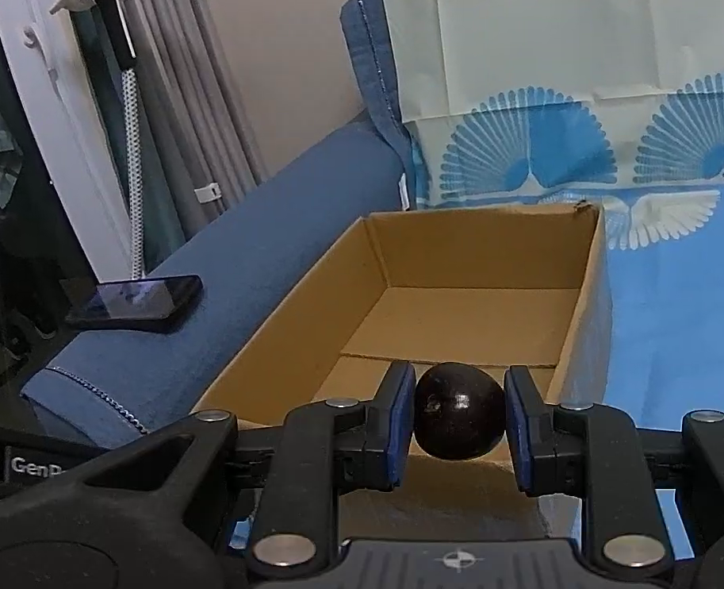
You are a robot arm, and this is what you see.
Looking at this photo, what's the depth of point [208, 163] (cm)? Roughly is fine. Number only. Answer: 111
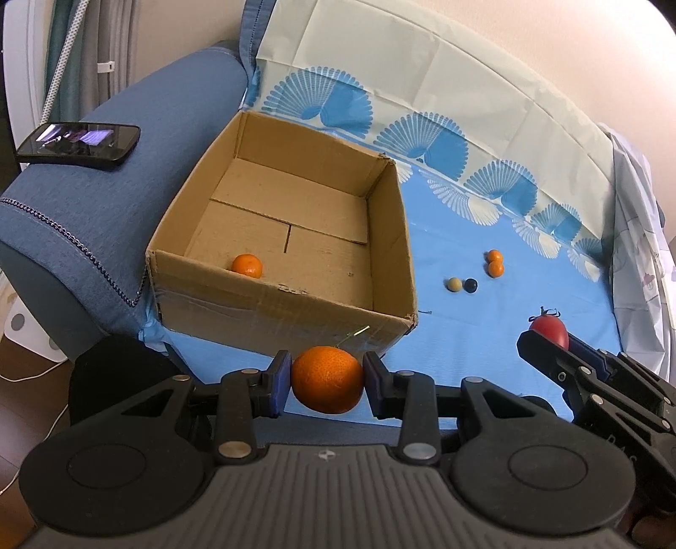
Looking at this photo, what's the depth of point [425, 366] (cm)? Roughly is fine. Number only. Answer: 44
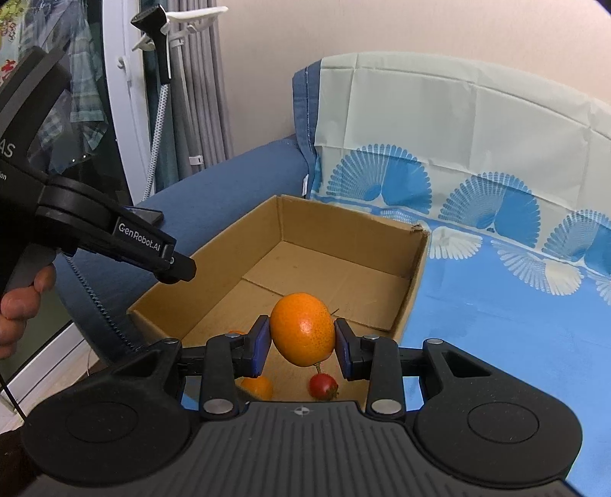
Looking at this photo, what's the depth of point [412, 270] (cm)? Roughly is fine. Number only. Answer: 46
